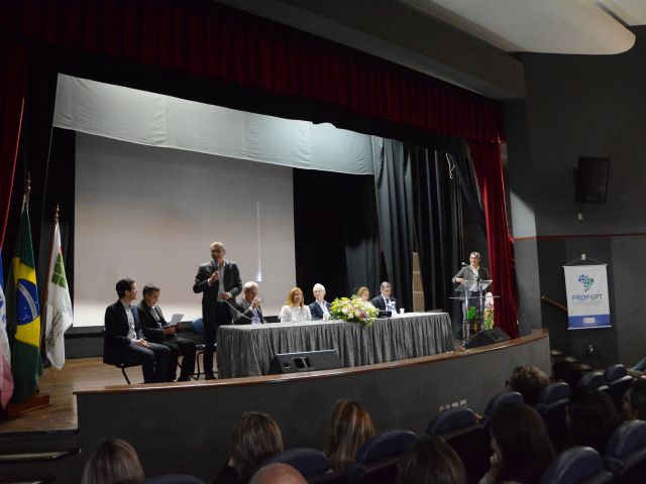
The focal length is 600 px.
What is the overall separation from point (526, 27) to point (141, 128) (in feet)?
15.1

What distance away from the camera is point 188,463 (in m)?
3.55

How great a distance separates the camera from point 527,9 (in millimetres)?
6602

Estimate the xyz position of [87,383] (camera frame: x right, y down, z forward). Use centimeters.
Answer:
(-221, 133, 566)

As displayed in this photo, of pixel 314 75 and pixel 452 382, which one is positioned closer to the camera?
pixel 452 382

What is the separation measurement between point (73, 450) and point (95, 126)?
3.84 m

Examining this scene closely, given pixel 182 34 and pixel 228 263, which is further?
pixel 228 263

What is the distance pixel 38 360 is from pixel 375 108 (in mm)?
4063

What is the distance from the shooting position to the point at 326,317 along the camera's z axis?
6.36 m

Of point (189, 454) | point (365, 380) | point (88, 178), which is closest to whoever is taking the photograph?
point (189, 454)

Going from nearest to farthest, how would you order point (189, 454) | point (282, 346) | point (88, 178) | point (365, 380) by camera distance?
1. point (189, 454)
2. point (365, 380)
3. point (282, 346)
4. point (88, 178)

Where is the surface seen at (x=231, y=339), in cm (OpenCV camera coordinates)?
(-80, 86, 530)

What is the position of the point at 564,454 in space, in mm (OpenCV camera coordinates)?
(736, 647, 1836)

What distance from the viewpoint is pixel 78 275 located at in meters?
7.36

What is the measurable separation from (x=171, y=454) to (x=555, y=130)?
268 inches

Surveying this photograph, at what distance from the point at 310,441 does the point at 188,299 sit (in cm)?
464

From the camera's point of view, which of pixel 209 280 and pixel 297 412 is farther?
pixel 209 280

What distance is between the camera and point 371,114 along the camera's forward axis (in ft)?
20.9

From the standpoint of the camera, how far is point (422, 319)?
22.5ft

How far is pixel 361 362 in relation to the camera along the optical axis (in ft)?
19.9

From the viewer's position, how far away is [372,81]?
21.1 feet

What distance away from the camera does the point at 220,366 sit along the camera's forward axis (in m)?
5.39

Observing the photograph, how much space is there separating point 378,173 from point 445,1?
3536 millimetres
